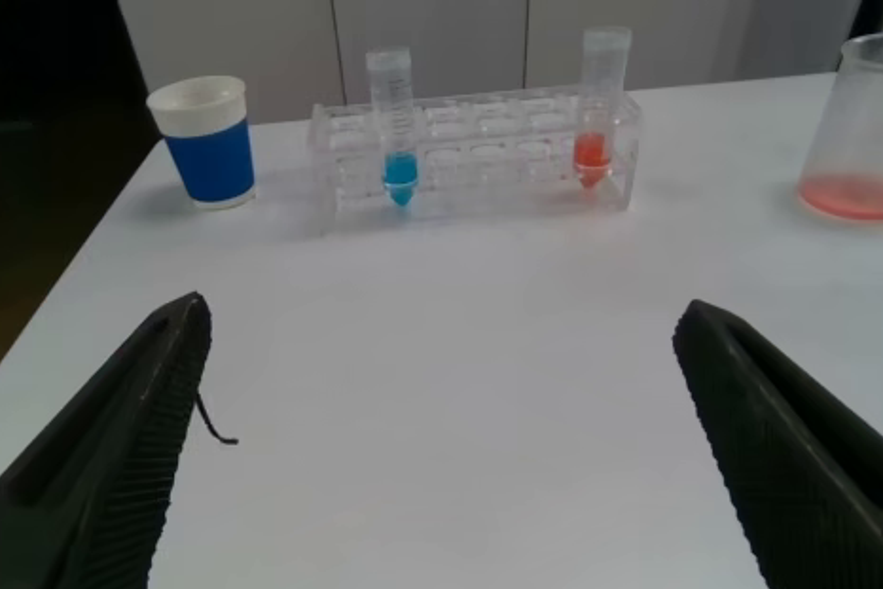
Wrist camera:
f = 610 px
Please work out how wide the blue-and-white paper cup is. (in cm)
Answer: 6
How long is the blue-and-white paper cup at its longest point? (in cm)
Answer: 11
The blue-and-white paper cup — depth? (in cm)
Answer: 50
